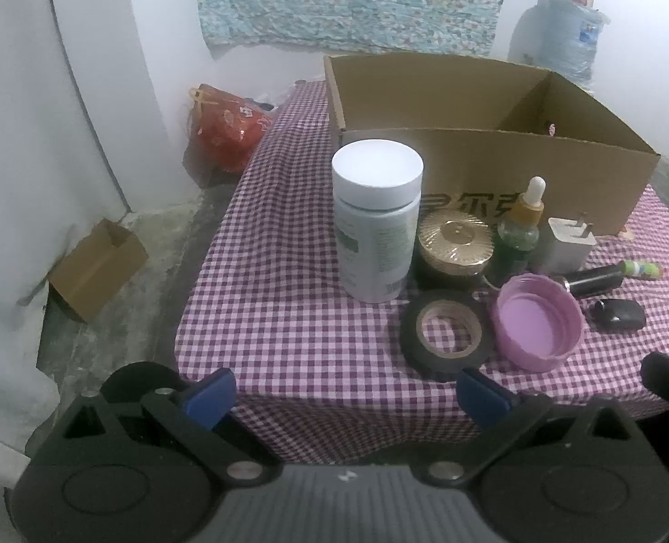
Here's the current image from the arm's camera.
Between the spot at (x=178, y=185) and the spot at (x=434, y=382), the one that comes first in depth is the spot at (x=434, y=382).
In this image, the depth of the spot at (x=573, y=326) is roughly 26 cm.
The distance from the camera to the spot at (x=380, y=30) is 124 cm.
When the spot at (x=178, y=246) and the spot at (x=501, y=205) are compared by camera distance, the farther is the spot at (x=178, y=246).
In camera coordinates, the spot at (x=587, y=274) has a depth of 29 cm.
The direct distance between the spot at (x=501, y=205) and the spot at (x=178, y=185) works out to 111 cm.
